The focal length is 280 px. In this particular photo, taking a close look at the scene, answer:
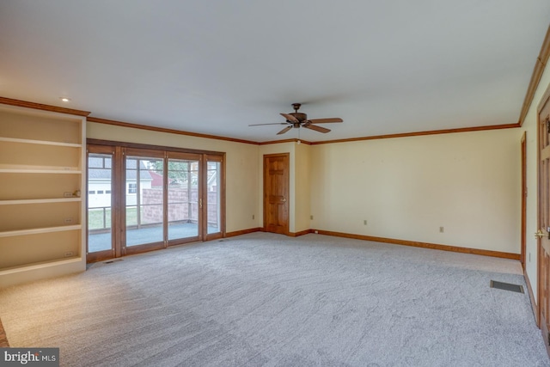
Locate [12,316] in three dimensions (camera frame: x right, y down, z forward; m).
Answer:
(-2.78, 1.41, 2.99)

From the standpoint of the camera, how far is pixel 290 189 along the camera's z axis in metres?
7.36

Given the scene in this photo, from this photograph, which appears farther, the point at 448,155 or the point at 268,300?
the point at 448,155

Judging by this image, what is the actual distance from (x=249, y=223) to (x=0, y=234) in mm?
4996

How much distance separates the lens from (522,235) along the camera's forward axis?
4875 mm

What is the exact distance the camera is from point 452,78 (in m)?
3.05

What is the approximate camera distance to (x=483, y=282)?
157 inches

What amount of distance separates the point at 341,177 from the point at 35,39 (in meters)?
6.30

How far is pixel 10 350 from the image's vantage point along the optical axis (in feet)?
7.61

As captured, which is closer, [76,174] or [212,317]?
[212,317]

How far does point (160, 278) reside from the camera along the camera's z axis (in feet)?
13.5

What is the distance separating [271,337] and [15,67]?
142 inches

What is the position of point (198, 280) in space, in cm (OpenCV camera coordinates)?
(-111, 140, 407)

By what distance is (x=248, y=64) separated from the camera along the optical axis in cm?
272

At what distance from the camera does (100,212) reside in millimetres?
5133

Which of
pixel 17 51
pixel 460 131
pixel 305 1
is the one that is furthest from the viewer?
pixel 460 131

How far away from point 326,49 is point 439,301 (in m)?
3.12

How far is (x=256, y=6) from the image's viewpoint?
71.5 inches

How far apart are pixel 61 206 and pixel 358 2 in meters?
5.09

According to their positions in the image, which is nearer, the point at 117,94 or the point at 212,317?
the point at 212,317

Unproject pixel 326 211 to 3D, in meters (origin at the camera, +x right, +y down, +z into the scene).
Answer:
(1.39, 0.76, 7.57)

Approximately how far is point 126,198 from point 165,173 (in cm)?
91

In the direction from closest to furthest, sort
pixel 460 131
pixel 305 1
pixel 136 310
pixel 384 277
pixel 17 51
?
pixel 305 1 < pixel 17 51 < pixel 136 310 < pixel 384 277 < pixel 460 131
